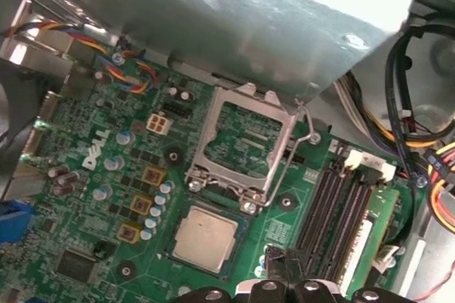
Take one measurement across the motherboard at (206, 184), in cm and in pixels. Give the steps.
Real span ≈ 22.5 cm
Edges: (25, 209), (386, 160)
Span in pixels = √((386 - 25)² + (209 - 160)²) = 364 px
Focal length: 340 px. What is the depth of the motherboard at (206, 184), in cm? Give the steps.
Depth = focal length · real span / span in pixels = 340 · 22.5 / 364 = 21.0 cm
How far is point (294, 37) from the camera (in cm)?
10.1
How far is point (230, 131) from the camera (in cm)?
21.3
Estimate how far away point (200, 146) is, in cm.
19.8
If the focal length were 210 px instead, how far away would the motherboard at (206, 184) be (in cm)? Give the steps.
Depth = focal length · real span / span in pixels = 210 · 22.5 / 364 = 13.0 cm
